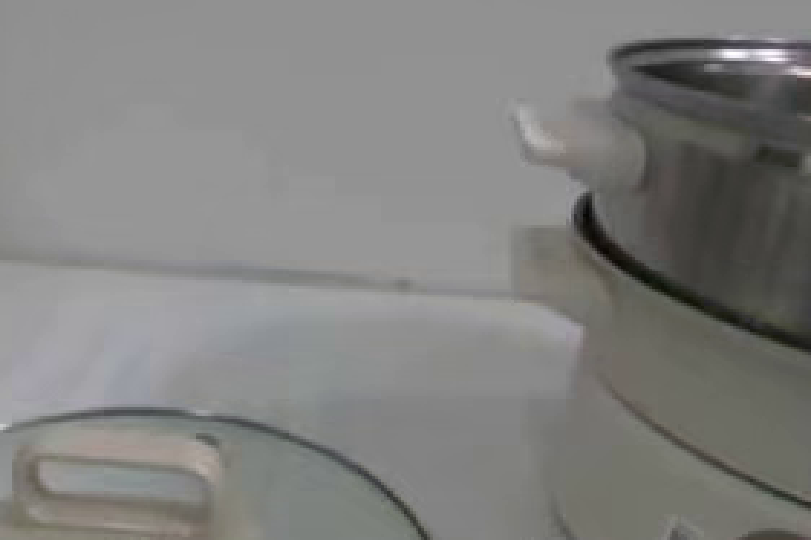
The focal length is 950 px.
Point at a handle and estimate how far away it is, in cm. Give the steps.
Position in the image: (581, 142)
Edge pixels: (520, 144), (645, 144)
Span in pixels = 645 − 520 = 125 px
Physical span ≈ 4.6 cm
Depth = focal length × physical span / span in pixels = 950 × 4.6 / 125 = 35.0 cm
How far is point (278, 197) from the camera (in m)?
0.731
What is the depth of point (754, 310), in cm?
31.7
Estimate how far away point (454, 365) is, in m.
0.634
